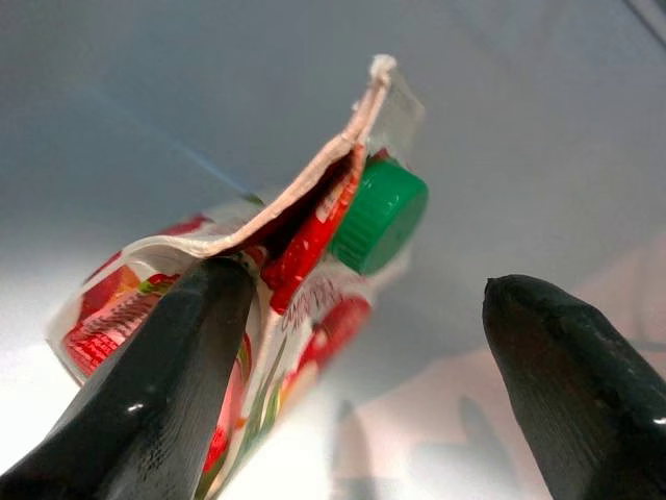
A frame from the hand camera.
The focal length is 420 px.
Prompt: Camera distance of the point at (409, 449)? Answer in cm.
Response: 17.2

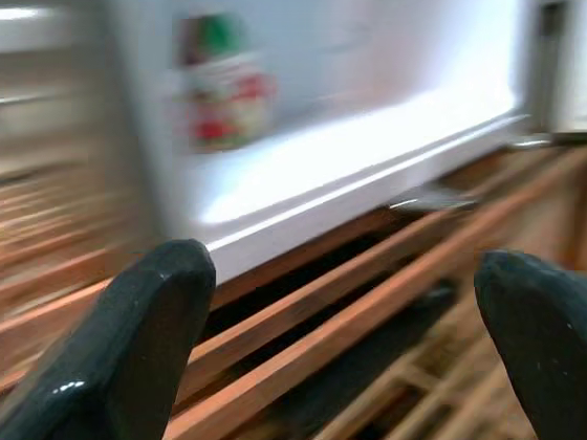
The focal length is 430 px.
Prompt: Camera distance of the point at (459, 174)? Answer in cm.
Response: 37.8

